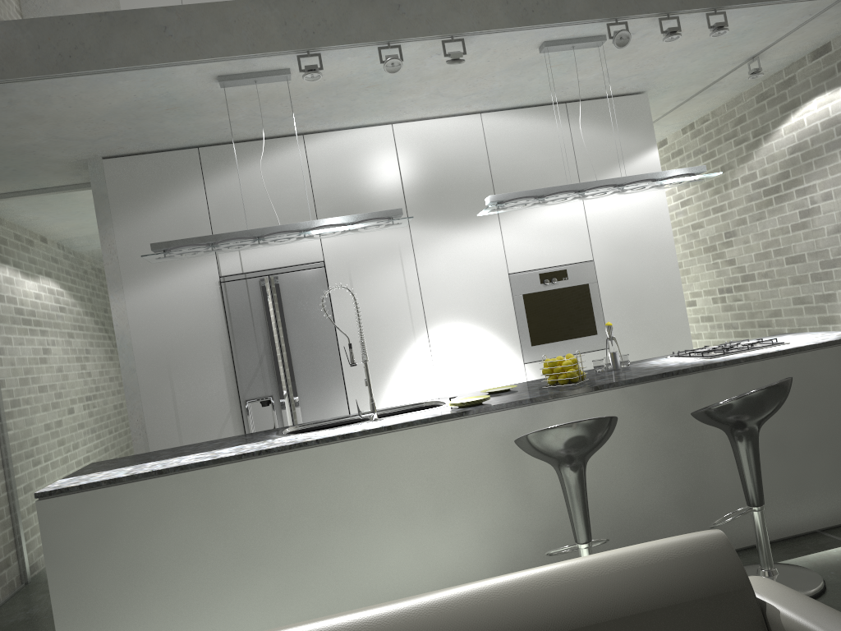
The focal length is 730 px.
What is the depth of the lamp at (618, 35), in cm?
423.2
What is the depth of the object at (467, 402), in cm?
375.8
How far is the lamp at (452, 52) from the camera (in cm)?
409.4
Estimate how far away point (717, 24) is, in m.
4.301
